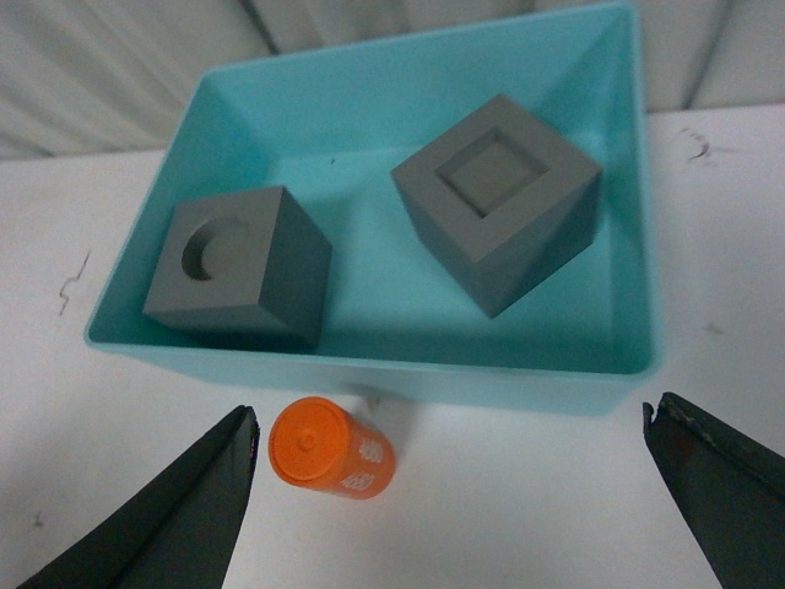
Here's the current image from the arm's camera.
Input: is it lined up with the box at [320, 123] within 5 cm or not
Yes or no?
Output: no
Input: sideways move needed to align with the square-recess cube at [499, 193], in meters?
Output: right 0.055 m
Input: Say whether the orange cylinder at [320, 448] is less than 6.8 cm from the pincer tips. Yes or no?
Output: no
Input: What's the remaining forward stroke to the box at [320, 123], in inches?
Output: 14.3 in
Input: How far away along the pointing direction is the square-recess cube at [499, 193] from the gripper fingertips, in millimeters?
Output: 209 mm
